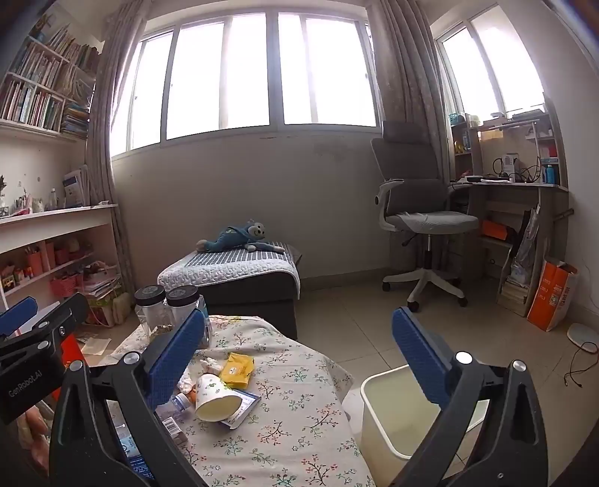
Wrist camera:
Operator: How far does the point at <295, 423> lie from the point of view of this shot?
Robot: ~0.31 m
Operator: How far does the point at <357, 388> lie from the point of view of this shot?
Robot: ~0.67 m
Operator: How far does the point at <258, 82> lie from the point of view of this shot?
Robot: ~1.29 m
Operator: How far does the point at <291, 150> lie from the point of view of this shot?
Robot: ~1.38 m
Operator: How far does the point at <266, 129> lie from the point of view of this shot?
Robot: ~1.33 m
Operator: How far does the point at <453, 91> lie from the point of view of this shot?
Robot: ~1.42 m
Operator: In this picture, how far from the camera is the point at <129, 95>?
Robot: ~1.12 m
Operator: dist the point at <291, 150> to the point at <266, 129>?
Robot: ~0.21 m
